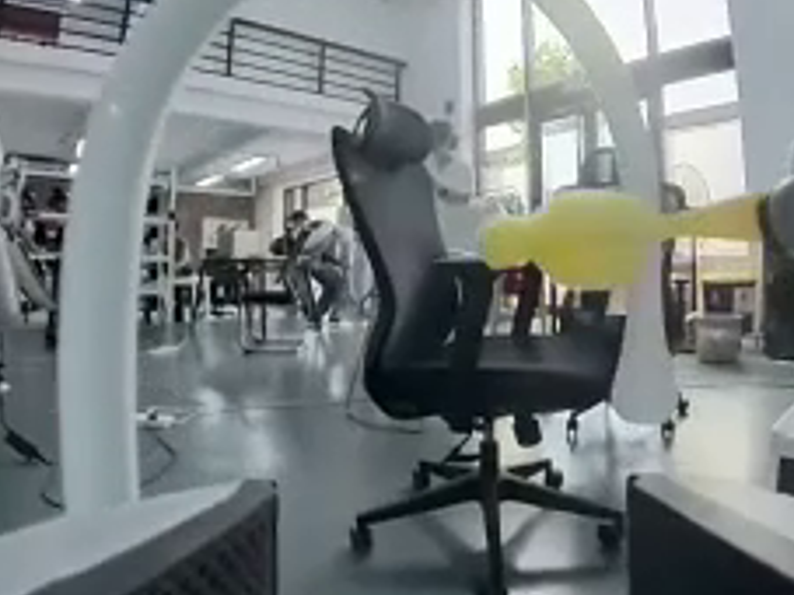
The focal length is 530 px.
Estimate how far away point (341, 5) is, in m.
6.196
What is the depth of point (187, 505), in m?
0.070
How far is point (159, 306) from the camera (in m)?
4.803
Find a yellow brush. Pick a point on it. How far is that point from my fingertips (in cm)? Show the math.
Where the fingertips would meet: at (482, 465), depth ≈ 11.0 cm
Yellow brush: at (589, 239), depth ≈ 16.5 cm
Ahead = object depth − fingertip depth = 16.5 − 11.0 = 5.5 cm
Right of the fingertips ≈ 3.8 cm
Down from the fingertips ≈ -4.8 cm
Distance = √(ahead² + right² + down²) = √(5.5² + 3.8² + (-4.8)²) = 8.2 cm
